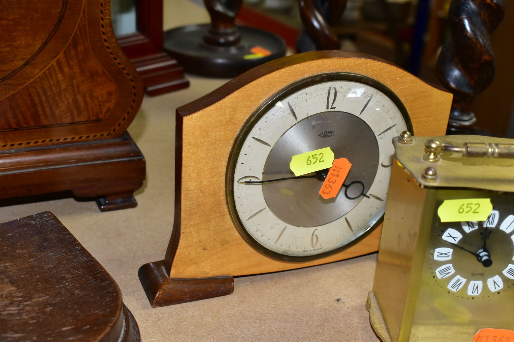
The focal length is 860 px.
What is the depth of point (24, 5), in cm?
49.8
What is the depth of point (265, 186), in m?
0.486
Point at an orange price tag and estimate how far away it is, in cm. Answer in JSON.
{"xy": [335, 178], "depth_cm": 49.7}
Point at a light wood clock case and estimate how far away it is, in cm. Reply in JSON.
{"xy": [262, 181], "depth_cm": 48.5}
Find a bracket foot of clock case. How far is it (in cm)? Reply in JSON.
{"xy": [180, 286], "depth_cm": 49.3}
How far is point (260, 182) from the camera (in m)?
0.484
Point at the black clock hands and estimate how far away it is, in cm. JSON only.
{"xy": [318, 177], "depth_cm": 49.4}
